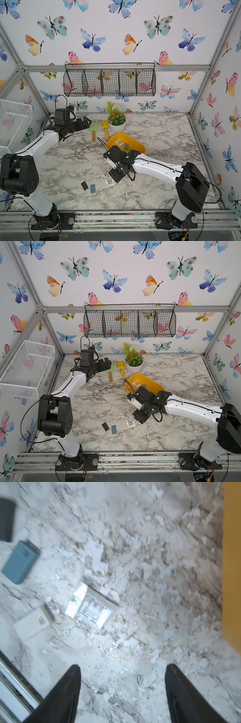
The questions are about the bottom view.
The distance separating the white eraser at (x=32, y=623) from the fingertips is 13.8 centimetres.
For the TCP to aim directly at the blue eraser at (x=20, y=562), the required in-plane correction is 11.8 centimetres to the left and 3.8 centimetres up.
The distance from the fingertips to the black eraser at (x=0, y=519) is 20.1 centimetres.
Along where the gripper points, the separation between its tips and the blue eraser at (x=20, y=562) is 10.5 centimetres.
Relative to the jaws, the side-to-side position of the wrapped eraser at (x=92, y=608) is 3.3 centimetres to the left.
